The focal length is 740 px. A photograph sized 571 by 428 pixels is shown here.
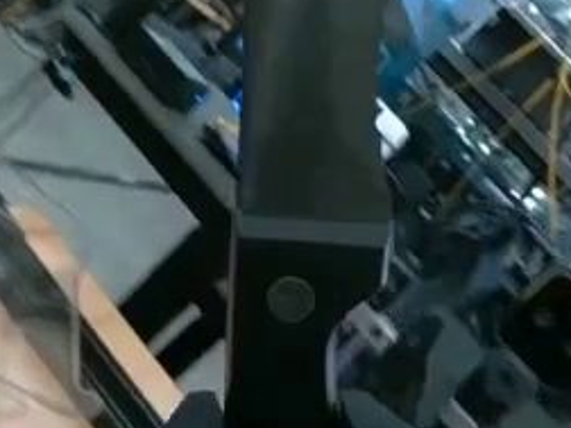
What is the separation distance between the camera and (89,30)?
1079mm

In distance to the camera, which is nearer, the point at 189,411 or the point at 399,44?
the point at 189,411

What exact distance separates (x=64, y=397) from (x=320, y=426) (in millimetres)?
560

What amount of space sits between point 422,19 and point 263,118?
127.5 centimetres

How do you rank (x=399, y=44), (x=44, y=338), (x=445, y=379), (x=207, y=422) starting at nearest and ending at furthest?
(x=207, y=422) → (x=445, y=379) → (x=44, y=338) → (x=399, y=44)

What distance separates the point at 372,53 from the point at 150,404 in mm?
637

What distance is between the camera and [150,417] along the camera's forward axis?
657 millimetres

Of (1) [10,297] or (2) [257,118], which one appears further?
(1) [10,297]

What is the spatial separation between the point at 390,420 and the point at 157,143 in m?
0.956

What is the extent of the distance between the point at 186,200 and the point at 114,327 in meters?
0.282

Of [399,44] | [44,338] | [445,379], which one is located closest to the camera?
[445,379]

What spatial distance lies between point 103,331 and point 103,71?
0.447 meters

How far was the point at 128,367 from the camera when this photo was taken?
0.728 metres

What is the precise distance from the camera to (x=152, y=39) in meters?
1.058

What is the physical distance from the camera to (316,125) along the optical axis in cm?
9.2

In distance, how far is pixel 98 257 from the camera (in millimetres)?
3067

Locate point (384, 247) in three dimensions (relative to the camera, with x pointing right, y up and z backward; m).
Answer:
(0.012, -0.004, -0.092)

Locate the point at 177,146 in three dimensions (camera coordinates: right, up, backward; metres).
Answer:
(-0.150, 0.091, -1.010)

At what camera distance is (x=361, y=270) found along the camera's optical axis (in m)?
0.092

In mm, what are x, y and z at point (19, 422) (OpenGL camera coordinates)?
(-204, -159, -531)

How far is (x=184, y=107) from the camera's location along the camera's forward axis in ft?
3.618

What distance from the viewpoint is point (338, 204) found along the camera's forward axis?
92mm
